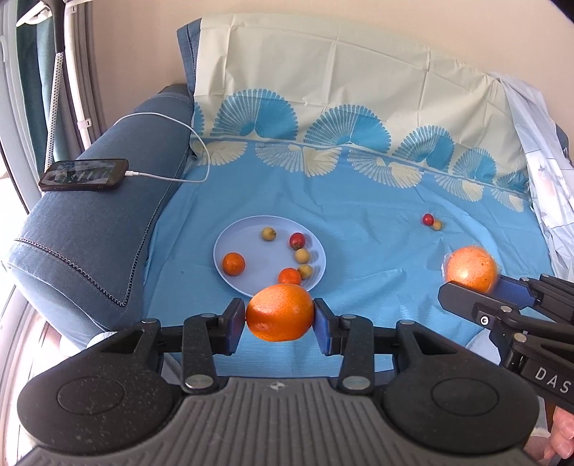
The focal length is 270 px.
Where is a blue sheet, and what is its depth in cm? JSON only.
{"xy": [359, 244], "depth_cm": 54.4}
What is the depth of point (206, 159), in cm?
71.5
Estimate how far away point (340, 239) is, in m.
0.55
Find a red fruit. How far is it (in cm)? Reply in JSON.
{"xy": [428, 219], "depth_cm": 61.1}
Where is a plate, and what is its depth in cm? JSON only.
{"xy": [233, 283], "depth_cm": 43.4}
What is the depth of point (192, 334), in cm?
8.8
